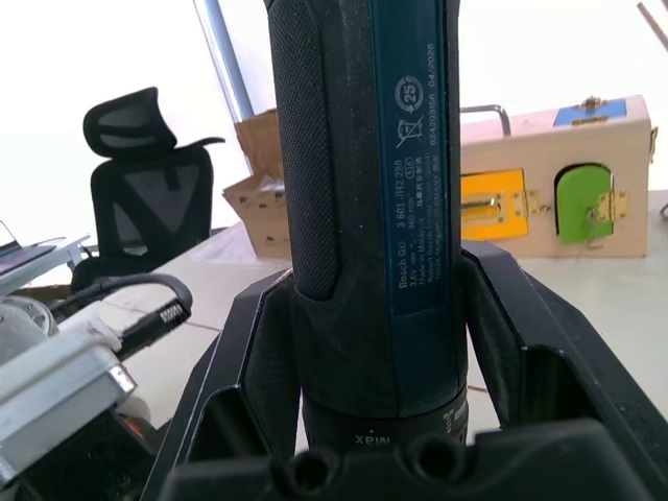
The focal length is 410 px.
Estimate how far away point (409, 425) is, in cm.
8.2
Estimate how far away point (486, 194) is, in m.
0.412
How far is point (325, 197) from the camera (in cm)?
7.3
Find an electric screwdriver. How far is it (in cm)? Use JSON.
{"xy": [365, 68], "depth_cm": 6.4}
